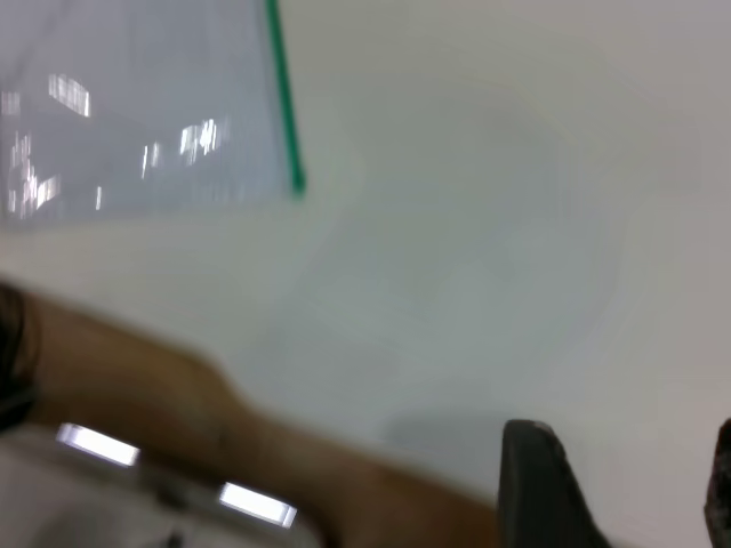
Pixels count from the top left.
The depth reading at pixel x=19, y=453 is 839 millimeters.
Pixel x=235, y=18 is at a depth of 569 millimeters.
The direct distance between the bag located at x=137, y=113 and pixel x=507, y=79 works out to 297 millimeters.
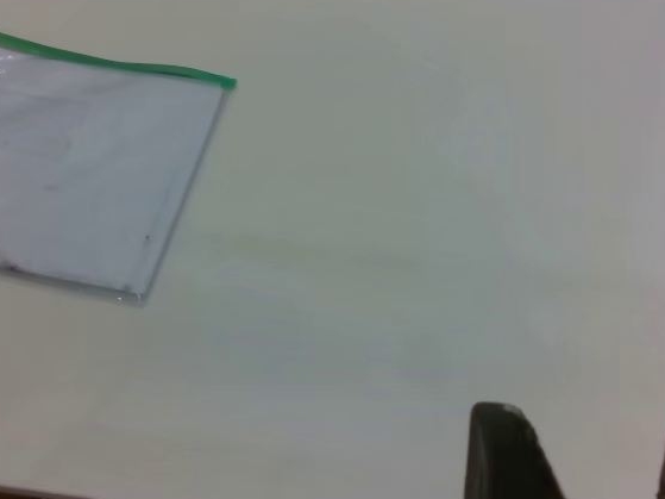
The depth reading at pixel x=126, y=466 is 466 millimeters.
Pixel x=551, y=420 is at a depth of 488 millimeters.
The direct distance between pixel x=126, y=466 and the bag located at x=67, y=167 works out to 246 millimeters.
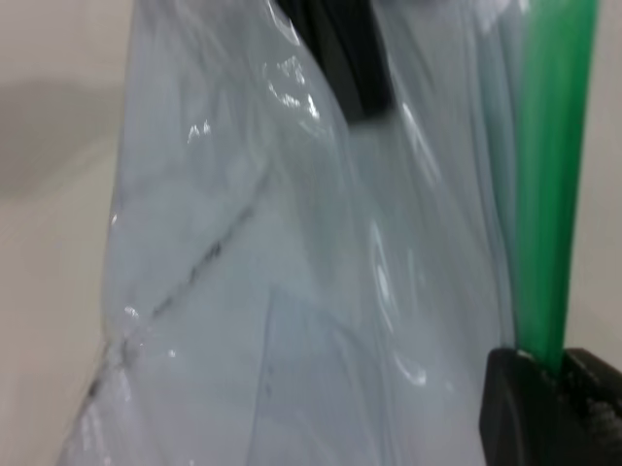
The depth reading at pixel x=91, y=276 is 343 millimeters.
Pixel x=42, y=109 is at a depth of 410 millimeters.
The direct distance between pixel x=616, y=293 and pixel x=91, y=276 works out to 274 millimeters.
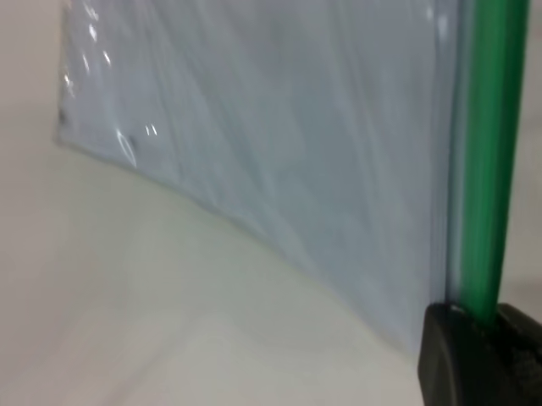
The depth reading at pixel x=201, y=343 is 205 millimeters.
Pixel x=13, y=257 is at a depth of 248 millimeters.
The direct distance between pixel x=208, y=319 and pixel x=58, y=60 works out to 148 millimeters.
